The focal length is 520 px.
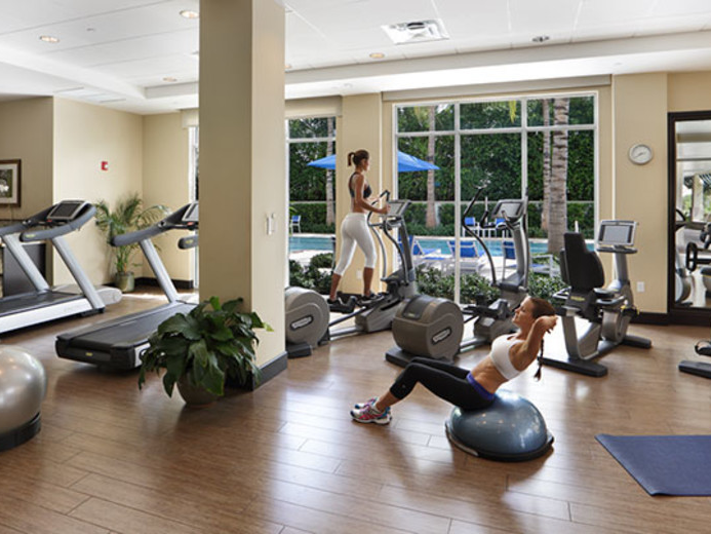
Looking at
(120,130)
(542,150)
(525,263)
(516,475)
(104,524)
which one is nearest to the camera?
(104,524)

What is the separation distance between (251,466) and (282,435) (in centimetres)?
38

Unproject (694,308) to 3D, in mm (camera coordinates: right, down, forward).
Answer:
(3871, 476, 5988)

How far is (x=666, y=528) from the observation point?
208 cm

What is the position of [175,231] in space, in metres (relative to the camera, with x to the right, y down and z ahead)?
(-2.85, -0.56, 8.18)

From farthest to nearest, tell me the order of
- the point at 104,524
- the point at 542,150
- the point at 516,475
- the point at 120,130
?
the point at 120,130 > the point at 542,150 > the point at 516,475 > the point at 104,524

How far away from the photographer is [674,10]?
4487 mm

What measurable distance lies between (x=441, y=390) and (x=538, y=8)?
3512 millimetres

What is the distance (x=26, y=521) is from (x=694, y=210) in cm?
660

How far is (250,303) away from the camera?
3644mm

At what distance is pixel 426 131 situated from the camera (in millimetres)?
6949

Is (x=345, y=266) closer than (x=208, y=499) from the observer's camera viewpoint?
No

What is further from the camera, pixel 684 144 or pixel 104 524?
pixel 684 144

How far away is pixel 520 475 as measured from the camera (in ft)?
8.24

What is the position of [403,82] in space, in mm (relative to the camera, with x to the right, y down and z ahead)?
(587, -2243, 6326)

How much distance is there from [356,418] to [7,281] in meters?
5.55

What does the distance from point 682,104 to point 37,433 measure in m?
6.79

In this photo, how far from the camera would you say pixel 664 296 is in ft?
19.6

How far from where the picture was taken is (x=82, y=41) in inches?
205

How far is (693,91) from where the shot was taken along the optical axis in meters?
5.83

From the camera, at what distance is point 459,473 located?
8.28ft

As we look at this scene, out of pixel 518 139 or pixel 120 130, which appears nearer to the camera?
pixel 518 139

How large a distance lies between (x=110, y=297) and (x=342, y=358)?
12.1 ft
